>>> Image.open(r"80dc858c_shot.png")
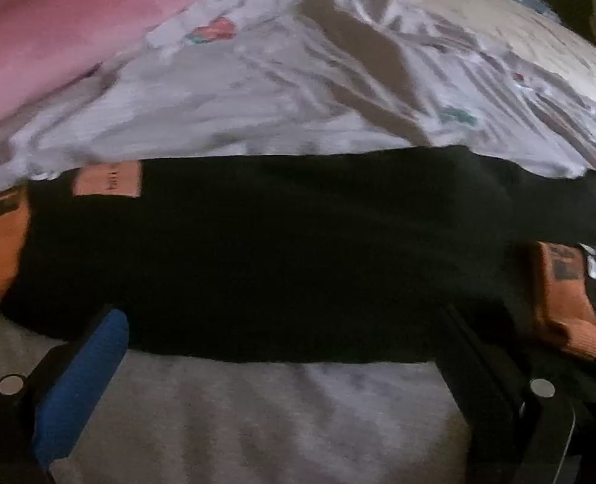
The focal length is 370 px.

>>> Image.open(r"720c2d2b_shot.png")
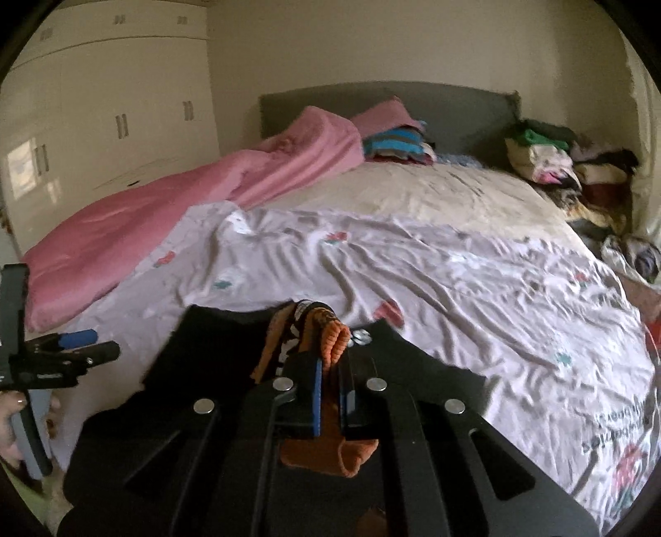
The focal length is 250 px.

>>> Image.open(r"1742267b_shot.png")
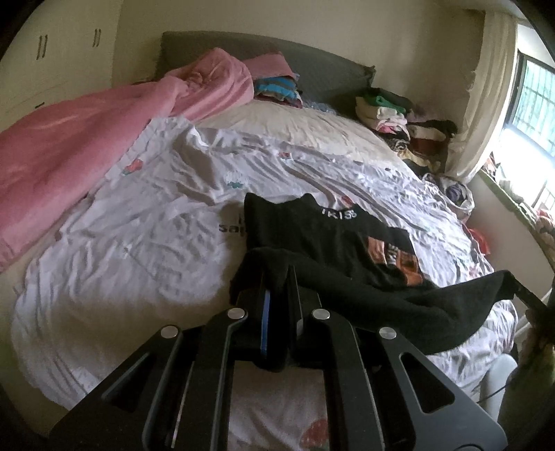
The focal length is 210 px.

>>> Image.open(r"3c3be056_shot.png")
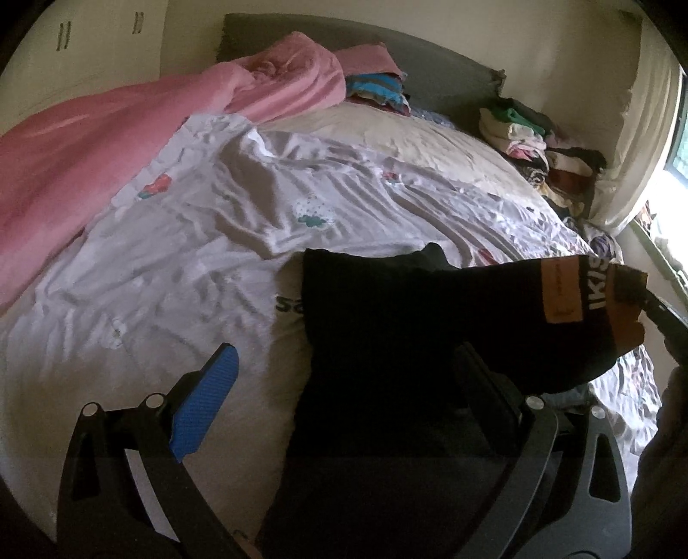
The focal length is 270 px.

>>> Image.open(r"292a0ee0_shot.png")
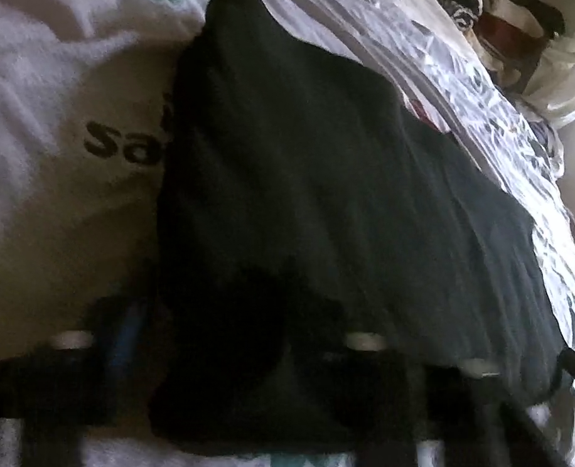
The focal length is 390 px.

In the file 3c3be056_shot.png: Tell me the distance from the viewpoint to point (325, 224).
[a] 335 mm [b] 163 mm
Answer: [a]
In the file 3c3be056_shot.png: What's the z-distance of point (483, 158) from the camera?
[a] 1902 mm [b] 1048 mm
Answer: [b]
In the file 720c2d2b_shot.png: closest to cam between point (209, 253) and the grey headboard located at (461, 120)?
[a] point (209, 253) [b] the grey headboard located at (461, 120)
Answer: [a]
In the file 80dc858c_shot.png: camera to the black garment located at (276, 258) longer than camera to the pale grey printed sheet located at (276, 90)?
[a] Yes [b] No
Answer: [b]
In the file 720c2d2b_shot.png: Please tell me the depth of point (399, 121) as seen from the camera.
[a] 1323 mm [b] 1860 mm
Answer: [a]
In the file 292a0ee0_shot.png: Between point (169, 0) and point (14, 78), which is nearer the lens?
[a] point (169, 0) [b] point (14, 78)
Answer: [b]
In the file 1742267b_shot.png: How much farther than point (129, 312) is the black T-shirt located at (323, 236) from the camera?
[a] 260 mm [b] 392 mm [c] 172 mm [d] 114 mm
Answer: [c]
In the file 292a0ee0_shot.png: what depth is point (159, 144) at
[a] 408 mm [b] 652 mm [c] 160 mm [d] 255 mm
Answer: [c]
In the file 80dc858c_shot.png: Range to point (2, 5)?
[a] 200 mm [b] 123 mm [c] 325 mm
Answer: [a]
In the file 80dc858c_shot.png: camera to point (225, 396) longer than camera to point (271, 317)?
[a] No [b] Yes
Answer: [a]
